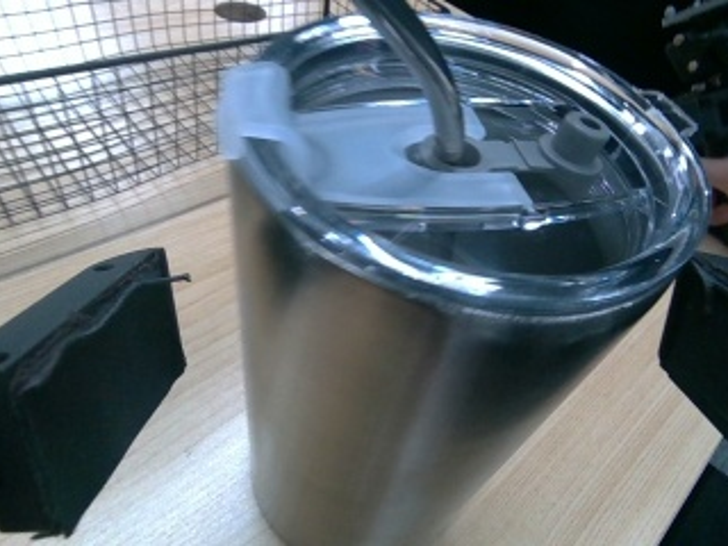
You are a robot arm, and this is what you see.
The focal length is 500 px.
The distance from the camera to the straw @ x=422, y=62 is 8 cm.
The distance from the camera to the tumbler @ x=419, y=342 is 7 cm.
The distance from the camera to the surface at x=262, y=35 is 42 cm.
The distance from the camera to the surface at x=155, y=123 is 34 cm.
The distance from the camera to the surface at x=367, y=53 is 11 cm.
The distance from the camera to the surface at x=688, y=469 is 22 cm.
